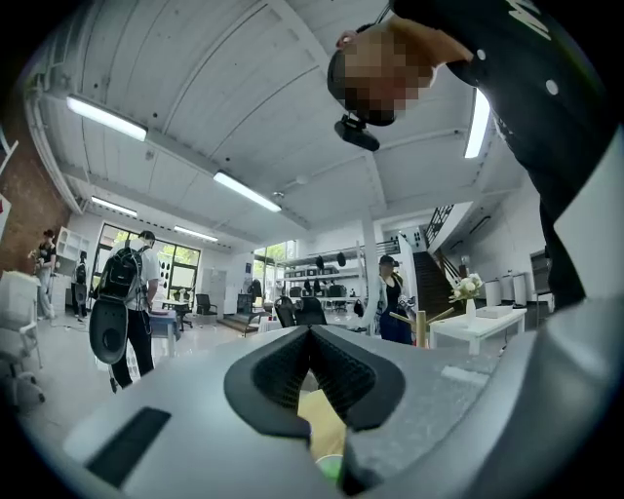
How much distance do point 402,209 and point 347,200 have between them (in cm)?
114.1

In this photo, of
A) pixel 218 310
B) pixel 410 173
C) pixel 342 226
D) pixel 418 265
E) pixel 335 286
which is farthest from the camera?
pixel 418 265

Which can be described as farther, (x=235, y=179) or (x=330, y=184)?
(x=330, y=184)

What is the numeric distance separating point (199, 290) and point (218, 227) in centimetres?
237.9

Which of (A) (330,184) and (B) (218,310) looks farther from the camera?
(B) (218,310)

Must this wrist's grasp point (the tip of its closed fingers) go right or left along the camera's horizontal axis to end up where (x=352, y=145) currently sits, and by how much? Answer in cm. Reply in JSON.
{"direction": "right", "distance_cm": 53.2}

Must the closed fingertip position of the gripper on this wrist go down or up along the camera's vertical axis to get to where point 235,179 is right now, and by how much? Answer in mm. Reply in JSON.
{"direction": "up", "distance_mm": 1017}

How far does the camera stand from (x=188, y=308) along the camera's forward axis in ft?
11.142

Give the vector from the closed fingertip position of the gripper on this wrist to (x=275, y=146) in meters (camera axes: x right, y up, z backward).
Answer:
(-0.468, 1.416, -1.547)

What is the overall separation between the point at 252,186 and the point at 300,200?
96.8 centimetres

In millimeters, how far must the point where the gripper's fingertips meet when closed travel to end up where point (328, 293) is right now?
2901

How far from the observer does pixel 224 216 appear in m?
3.305

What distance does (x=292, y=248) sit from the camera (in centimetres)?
798.7

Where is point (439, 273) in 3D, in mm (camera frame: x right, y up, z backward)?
(5089, -881, -4739)

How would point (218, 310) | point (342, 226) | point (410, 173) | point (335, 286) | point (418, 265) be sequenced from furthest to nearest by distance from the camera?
point (418, 265), point (218, 310), point (342, 226), point (335, 286), point (410, 173)

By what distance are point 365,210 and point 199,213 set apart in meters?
3.898

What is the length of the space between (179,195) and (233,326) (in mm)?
3802

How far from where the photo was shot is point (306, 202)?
2.931 metres

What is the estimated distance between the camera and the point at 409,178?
2.101 metres

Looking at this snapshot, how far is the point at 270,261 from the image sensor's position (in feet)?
20.011

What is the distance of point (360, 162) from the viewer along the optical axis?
6.255ft

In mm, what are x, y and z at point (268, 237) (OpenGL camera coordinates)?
(-1376, 454, -4691)

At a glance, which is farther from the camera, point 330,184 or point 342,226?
point 342,226

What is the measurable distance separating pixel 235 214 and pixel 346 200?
2570 millimetres

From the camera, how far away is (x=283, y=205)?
9.843 ft

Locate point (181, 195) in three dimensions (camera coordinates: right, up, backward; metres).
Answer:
(-2.620, 1.138, -2.327)

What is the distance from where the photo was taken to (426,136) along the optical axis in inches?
47.81
